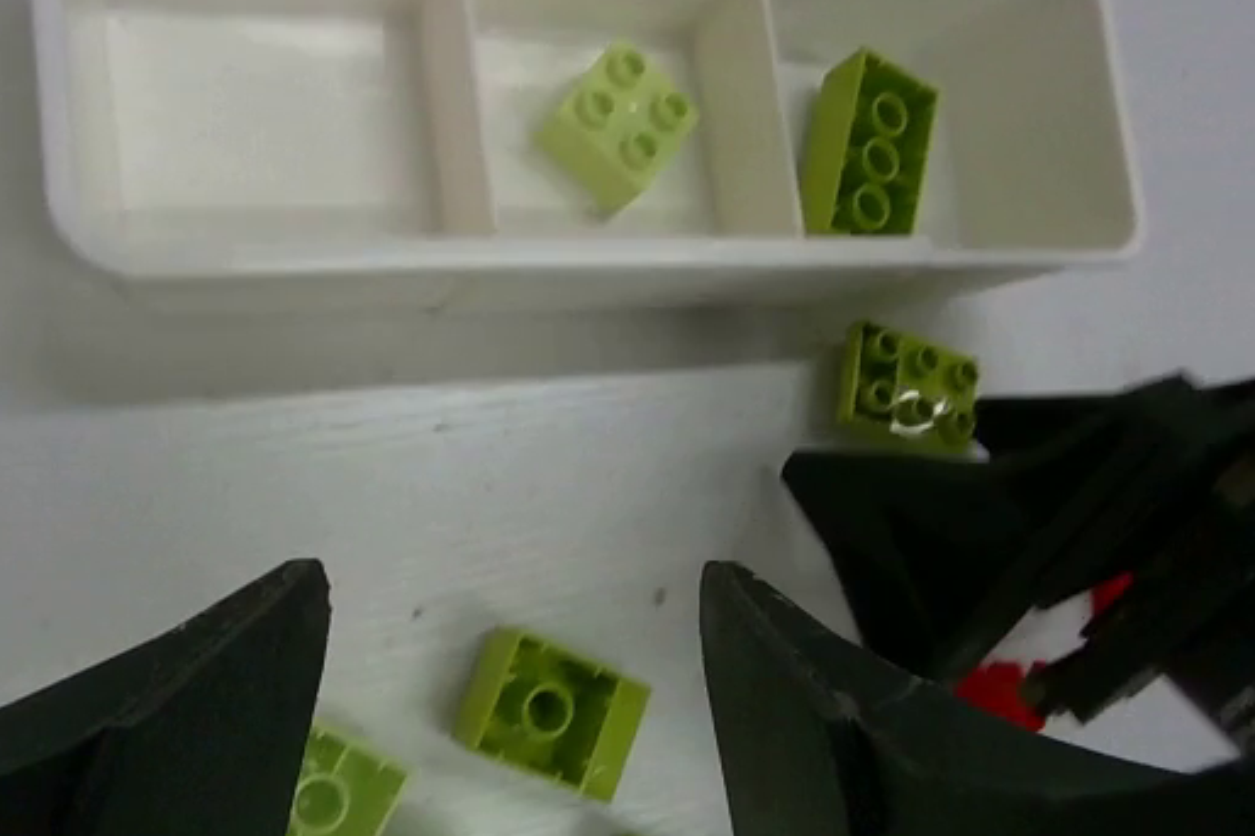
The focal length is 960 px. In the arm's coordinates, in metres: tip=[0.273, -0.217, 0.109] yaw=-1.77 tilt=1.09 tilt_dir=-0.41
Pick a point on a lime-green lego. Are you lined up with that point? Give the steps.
Lime-green lego: pixel (868, 127)
Going straight down, the gripper lands at: (390, 600)
Error right in the picture ≈ 0.137 m
Error up in the picture ≈ 0.143 m
Picture right, in the arm's axes = (cos(yaw), sin(yaw)) = (cos(-1.77), sin(-1.77)) = (-0.198, -0.980)
Picture up, in the arm's axes = (-sin(yaw), cos(yaw)) = (0.980, -0.198)
Move = error right × picture right + error up × picture up = 0.137 × (-0.198, -0.980) + 0.143 × (0.980, -0.198) = (0.113, -0.163) m
New position = tip + move = (0.273, -0.217) + (0.113, -0.163) = (0.386, -0.380) m
Distance to move = √(0.113² + (-0.163)²) = 0.198 m
Lined up (within 0.02 m)? 0.198 ≥ 0.02, so no
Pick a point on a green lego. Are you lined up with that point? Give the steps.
Green lego: pixel (544, 708)
Going straight down, the gripper lands at: (390, 600)
Error right in the picture ≈ 0.036 m
Error up in the picture ≈ -0.027 m
Picture right, in the arm's axes = (cos(yaw), sin(yaw)) = (cos(-1.77), sin(-1.77)) = (-0.198, -0.980)
Picture up, in the arm's axes = (-sin(yaw), cos(yaw)) = (0.980, -0.198)
Move = error right × picture right + error up × picture up = 0.036 × (-0.198, -0.980) + (-0.027) × (0.980, -0.198) = (-0.034, -0.030) m
New position = tip + move = (0.273, -0.217) + (-0.034, -0.030) = (0.239, -0.247) m
Distance to move = √((-0.034)² + (-0.030)²) = 0.045 m
Lined up (within 0.02 m)? 0.045 ≥ 0.02, so no
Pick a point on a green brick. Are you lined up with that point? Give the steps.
Green brick: pixel (907, 388)
Going straight down, the gripper lands at: (390, 600)
Error right in the picture ≈ 0.152 m
Error up in the picture ≈ 0.064 m
Picture right, in the arm's axes = (cos(yaw), sin(yaw)) = (cos(-1.77), sin(-1.77)) = (-0.198, -0.980)
Picture up, in the arm's axes = (-sin(yaw), cos(yaw)) = (0.980, -0.198)
Move = error right × picture right + error up × picture up = 0.152 × (-0.198, -0.980) + 0.064 × (0.980, -0.198) = (0.033, -0.162) m
New position = tip + move = (0.273, -0.217) + (0.033, -0.162) = (0.306, -0.379) m
Distance to move = √(0.033² + (-0.162)²) = 0.165 m
Lined up (within 0.02 m)? 0.165 ≥ 0.02, so no
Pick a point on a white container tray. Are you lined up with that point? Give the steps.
White container tray: pixel (300, 74)
Going straight down, the gripper lands at: (390, 600)
Error right in the picture ≈ -0.029 m
Error up in the picture ≈ 0.134 m
Picture right, in the arm's axes = (cos(yaw), sin(yaw)) = (cos(-1.77), sin(-1.77)) = (-0.198, -0.980)
Picture up, in the arm's axes = (-sin(yaw), cos(yaw)) = (0.980, -0.198)
Move = error right × picture right + error up × picture up = -0.029 × (-0.198, -0.980) + 0.134 × (0.980, -0.198) = (0.137, 0.002) m
New position = tip + move = (0.273, -0.217) + (0.137, 0.002) = (0.410, -0.215) m
Distance to move = √(0.137² + 0.002²) = 0.137 m
Lined up (within 0.02 m)? 0.137 ≥ 0.02, so no
